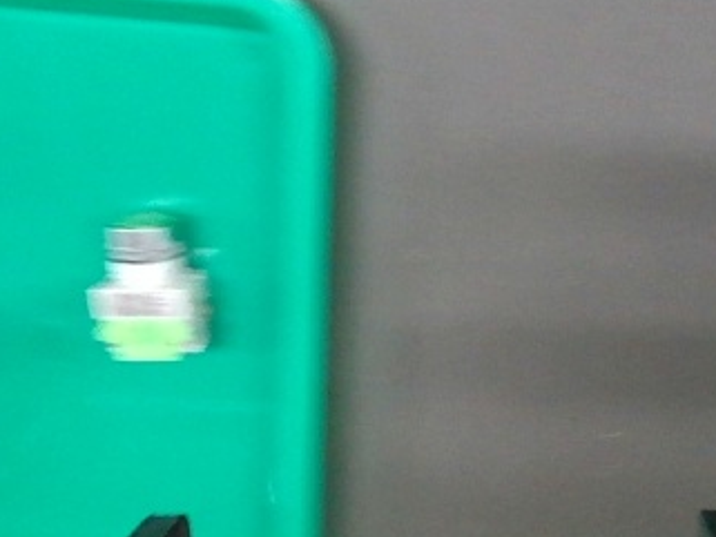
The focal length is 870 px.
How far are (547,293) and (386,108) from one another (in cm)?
11.2

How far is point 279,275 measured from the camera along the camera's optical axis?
409mm

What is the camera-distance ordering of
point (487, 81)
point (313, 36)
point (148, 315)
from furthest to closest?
point (148, 315) > point (487, 81) > point (313, 36)

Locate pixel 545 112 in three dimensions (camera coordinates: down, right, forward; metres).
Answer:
(-0.068, 0.082, 0.368)

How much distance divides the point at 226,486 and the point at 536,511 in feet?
0.51

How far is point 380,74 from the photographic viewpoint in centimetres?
37.4

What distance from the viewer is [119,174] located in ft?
1.33

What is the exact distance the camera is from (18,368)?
0.45 m

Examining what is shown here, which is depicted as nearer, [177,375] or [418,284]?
[418,284]

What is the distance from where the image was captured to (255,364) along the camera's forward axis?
426 mm

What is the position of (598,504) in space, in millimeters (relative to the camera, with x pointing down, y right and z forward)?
(119, 121, 425)

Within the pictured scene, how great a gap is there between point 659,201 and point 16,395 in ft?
1.05

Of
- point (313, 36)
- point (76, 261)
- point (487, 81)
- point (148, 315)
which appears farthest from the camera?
point (76, 261)

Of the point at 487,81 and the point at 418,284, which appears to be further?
the point at 418,284

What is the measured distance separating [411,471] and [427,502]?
0.02 m

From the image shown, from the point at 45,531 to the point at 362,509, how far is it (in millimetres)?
163

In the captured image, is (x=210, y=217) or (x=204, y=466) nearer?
(x=210, y=217)

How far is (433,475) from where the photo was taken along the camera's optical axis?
433 millimetres

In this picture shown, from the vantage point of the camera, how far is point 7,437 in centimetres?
46.0

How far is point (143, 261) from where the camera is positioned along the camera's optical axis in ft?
1.28

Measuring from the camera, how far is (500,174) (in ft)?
1.25

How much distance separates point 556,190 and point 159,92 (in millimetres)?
179

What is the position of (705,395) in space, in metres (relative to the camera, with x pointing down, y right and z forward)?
(0.062, 0.167, 0.398)
